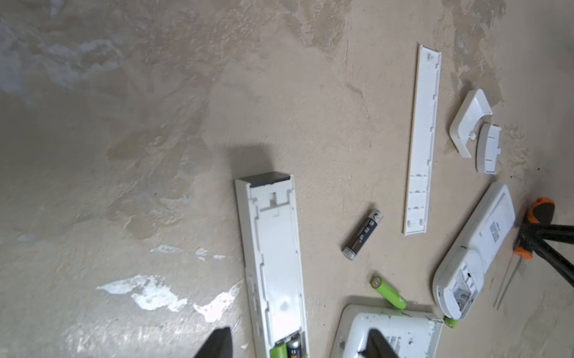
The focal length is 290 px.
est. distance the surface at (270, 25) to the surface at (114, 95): 9.3cm
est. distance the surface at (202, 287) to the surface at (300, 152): 9.7cm
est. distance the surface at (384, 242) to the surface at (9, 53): 24.8cm
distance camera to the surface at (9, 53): 12.0cm
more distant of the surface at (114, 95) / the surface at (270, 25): The surface at (270, 25)
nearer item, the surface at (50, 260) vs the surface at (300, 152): The surface at (50, 260)
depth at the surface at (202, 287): 16.8cm
